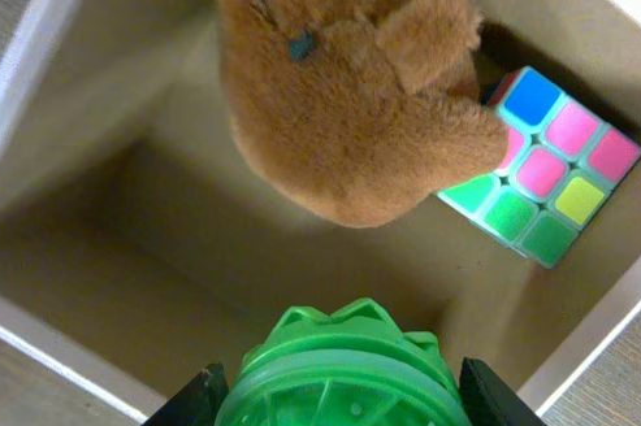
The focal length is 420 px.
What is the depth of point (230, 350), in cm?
19.7
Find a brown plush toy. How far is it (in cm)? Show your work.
Pixel: (366, 130)
Edges: (232, 113), (493, 113)
Size in pixels = 493 − 232 = 261 px
Actual size ≈ 9.0 cm
Distance from the camera = focal length × actual size ÷ size in pixels = 420 × 9.0 ÷ 261 = 14.5 cm
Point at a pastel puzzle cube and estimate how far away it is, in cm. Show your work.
Pixel: (533, 201)
Edges: (489, 232), (582, 104)
Size in pixels = √((582 − 489)² + (232 − 104)²) = 158 px
Actual size ≈ 5.7 cm
Distance from the camera = focal length × actual size ÷ size in pixels = 420 × 5.7 ÷ 158 = 15.2 cm
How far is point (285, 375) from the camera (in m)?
0.07
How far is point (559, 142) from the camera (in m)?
0.16
